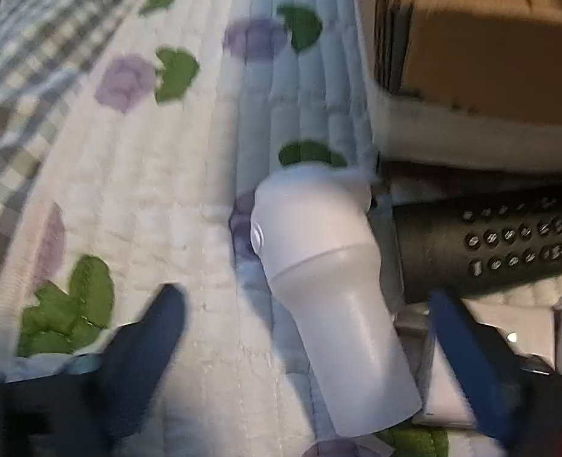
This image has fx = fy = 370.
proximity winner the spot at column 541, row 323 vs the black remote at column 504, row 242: The spot at column 541, row 323
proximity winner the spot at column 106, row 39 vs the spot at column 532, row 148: The spot at column 532, row 148
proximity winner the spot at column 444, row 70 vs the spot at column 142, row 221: The spot at column 444, row 70
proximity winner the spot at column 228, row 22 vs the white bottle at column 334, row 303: The white bottle at column 334, row 303
